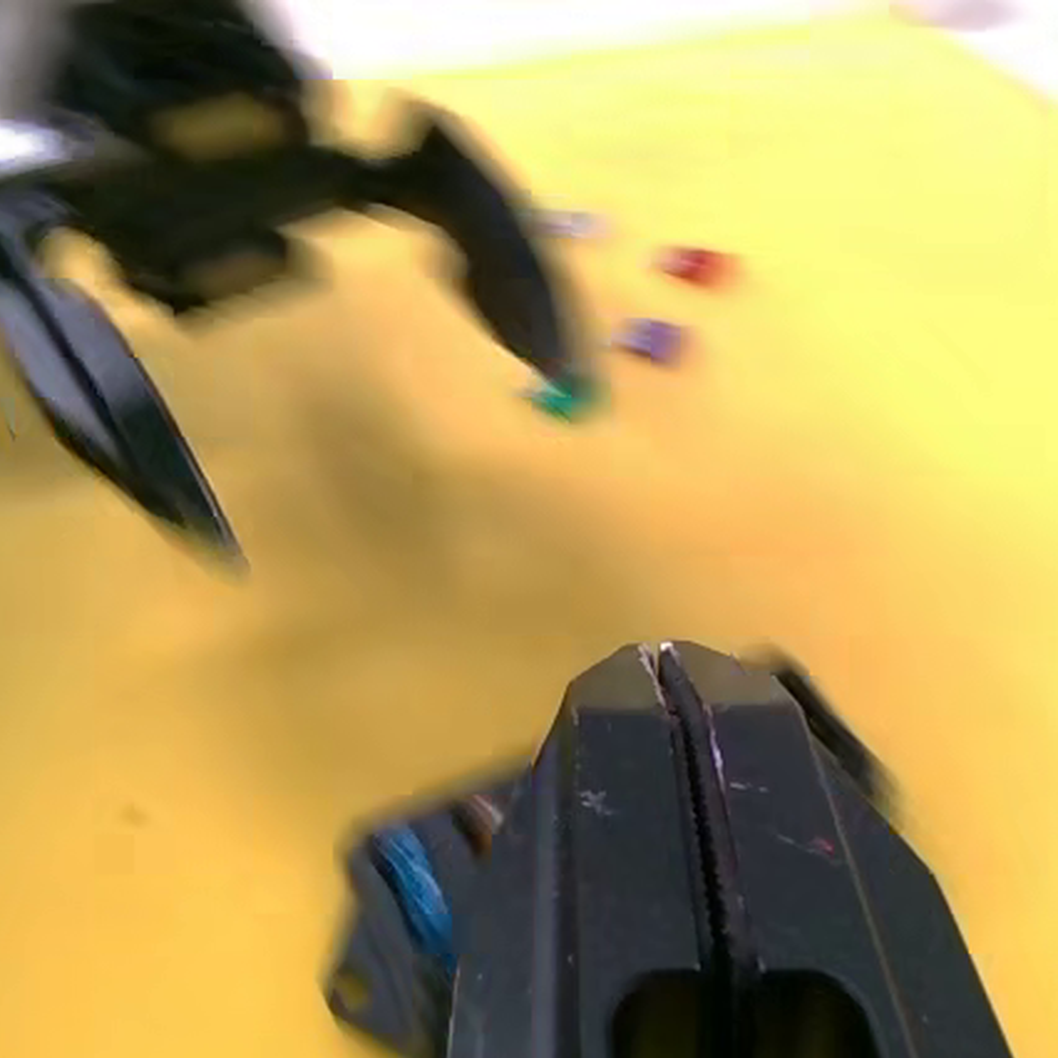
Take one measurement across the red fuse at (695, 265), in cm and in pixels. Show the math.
True span ≈ 2.5 cm
Opposite edges: (662, 255), (729, 275)
Span in the image = √((729 - 662)² + (275 - 255)²) = 70 px
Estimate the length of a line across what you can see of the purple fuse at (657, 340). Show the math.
True span ≈ 2.0 cm
Opposite edges: (621, 329), (682, 349)
Span in the image = √((682 - 621)² + (349 - 329)²) = 64 px
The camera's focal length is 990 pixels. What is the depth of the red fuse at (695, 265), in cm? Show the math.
Depth = focal length · true span / span in the image = 990 · 2.5 / 70 = 35.4 cm
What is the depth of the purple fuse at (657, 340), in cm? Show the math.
Depth = focal length · true span / span in the image = 990 · 2.0 / 64 = 30.9 cm
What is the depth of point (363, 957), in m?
0.156
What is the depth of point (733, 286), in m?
0.328
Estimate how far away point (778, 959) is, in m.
0.058
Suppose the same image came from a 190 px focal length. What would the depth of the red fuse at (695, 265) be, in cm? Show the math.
Depth = focal length · true span / span in the image = 190 · 2.5 / 70 = 6.8 cm
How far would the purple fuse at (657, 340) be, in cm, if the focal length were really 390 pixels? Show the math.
Depth = focal length · true span / span in the image = 390 · 2.0 / 64 = 12.2 cm
